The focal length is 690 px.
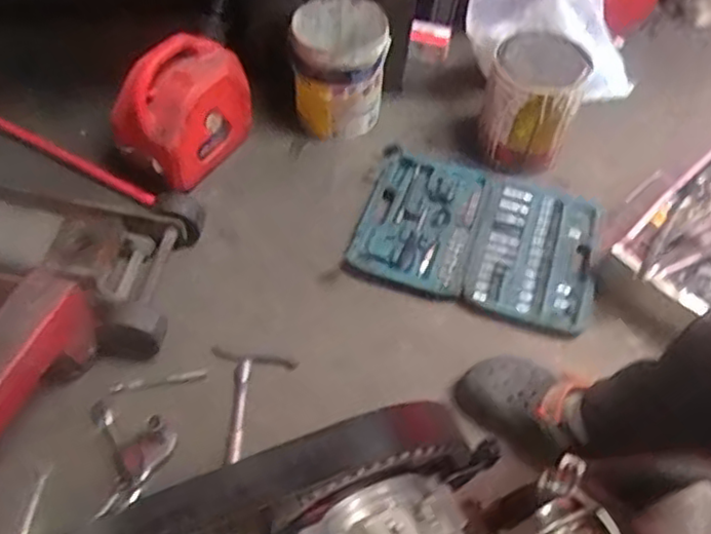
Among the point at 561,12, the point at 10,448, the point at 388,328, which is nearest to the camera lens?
the point at 10,448

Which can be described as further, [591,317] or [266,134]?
[266,134]

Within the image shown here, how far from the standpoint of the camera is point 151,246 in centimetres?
111.8

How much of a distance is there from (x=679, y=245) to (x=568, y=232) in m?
0.171

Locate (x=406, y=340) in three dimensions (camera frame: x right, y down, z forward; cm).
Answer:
(7.9, 11.3, 107.7)

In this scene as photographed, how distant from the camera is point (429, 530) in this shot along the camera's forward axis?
1.115ft

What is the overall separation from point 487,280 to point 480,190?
19.0 cm

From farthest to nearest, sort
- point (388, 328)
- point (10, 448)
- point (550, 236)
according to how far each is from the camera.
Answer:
point (550, 236)
point (388, 328)
point (10, 448)

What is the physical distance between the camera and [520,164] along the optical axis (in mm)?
1296

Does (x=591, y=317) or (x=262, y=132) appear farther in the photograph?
(x=262, y=132)

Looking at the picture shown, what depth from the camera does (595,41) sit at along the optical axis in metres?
1.434

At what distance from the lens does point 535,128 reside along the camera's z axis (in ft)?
3.970

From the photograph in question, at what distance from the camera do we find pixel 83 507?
95.1 centimetres

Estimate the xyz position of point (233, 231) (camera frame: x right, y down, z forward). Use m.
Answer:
(-0.205, -0.060, 1.158)

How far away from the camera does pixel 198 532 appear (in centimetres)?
31.2

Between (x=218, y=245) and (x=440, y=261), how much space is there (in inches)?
14.53

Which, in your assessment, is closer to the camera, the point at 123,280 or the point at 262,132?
the point at 123,280

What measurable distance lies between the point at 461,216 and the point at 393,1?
438 millimetres

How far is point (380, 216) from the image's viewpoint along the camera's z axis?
119.8 cm

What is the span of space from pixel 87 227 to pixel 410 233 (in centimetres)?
51.9

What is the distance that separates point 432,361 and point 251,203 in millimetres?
414

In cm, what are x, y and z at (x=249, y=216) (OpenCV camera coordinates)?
(-18.1, -8.7, 117.9)

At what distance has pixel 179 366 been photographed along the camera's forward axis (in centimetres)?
100.3
